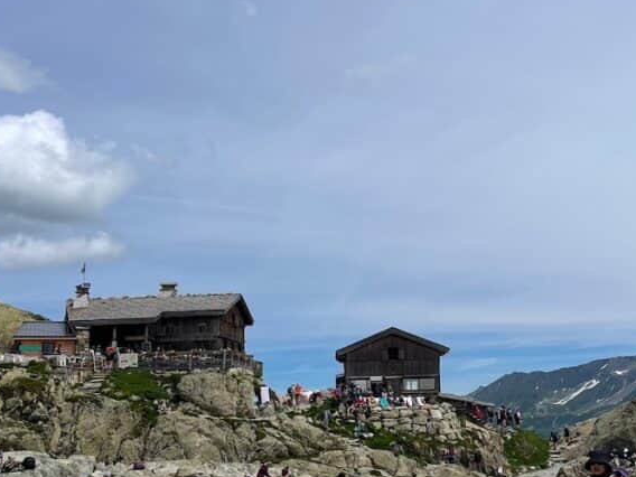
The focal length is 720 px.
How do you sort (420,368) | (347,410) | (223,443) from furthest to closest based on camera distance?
1. (420,368)
2. (347,410)
3. (223,443)

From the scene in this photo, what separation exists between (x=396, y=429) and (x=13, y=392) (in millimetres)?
29993

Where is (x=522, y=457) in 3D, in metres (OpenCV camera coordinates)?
(19.19, 20.59, 65.06)

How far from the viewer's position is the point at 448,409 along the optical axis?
66.9 meters

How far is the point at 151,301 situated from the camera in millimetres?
80210

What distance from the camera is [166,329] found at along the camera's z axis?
77810 millimetres

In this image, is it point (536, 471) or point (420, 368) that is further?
point (420, 368)

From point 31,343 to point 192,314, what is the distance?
17.8 m

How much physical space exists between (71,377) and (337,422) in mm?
22086

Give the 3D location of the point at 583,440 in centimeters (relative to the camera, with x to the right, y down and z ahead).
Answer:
(2655, 2021, 6876)

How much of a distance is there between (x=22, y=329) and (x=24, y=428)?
31.5 m

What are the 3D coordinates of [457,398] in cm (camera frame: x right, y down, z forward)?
(1519, 1740, 7627)

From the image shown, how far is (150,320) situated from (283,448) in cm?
2994

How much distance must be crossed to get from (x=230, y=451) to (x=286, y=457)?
13.3ft

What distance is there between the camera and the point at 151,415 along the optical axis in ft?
179

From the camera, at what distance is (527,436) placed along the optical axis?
7236 centimetres

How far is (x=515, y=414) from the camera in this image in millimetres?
77126

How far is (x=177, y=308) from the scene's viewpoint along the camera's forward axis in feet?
256

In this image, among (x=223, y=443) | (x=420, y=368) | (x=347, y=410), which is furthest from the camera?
(x=420, y=368)

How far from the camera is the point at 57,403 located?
5481cm

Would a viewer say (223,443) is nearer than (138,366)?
Yes

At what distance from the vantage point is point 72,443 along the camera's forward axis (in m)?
52.4

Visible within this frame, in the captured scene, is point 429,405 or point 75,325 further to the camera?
point 75,325
